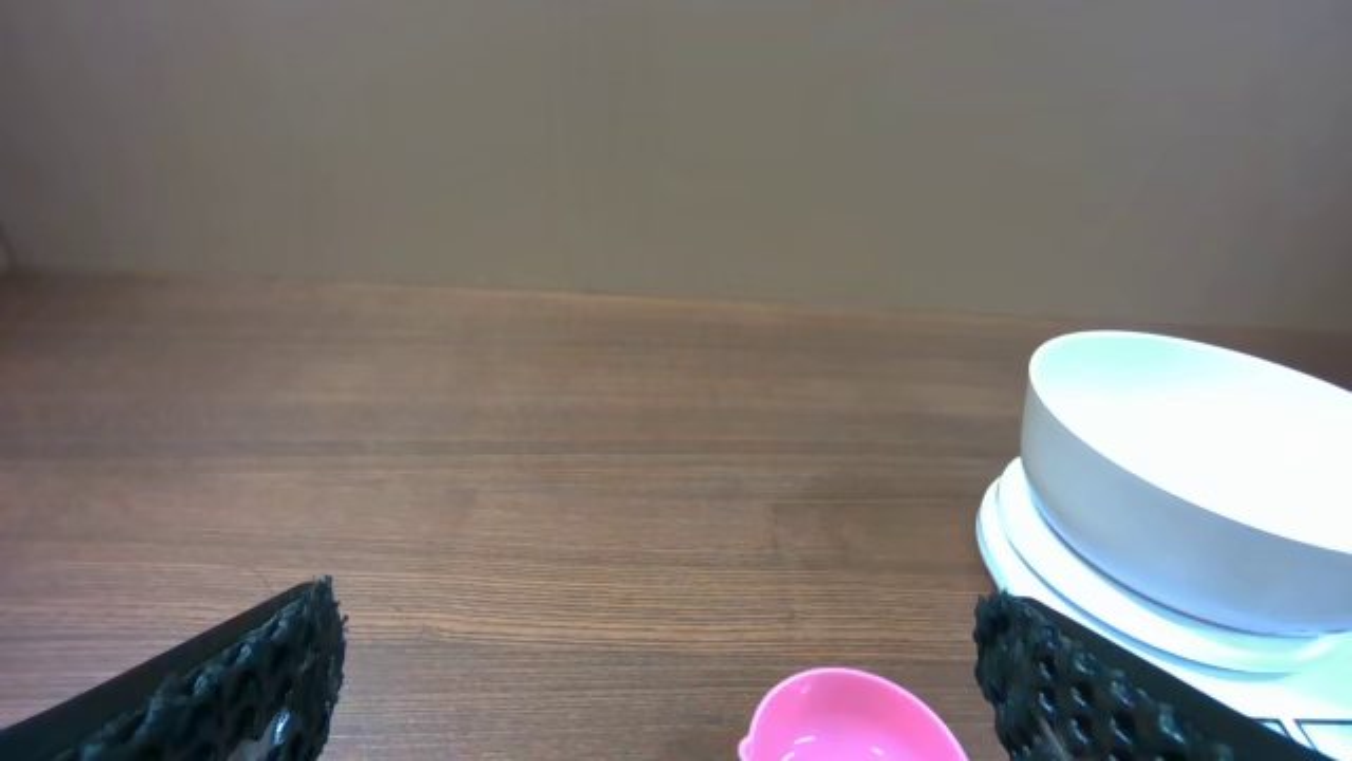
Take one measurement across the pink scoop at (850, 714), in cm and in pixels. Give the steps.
True size: about 6.3 cm
Opposite edges: (755, 714), (934, 714)
Size in the image = 934 - 755 = 179 px
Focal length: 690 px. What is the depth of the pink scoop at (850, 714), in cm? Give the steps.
Depth = focal length * true size / size in the image = 690 * 6.3 / 179 = 24.3 cm
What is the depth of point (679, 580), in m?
0.331
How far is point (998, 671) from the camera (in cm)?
9.7
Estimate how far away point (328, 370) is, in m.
0.474
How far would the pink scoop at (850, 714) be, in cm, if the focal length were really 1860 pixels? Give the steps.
Depth = focal length * true size / size in the image = 1860 * 6.3 / 179 = 65.5 cm
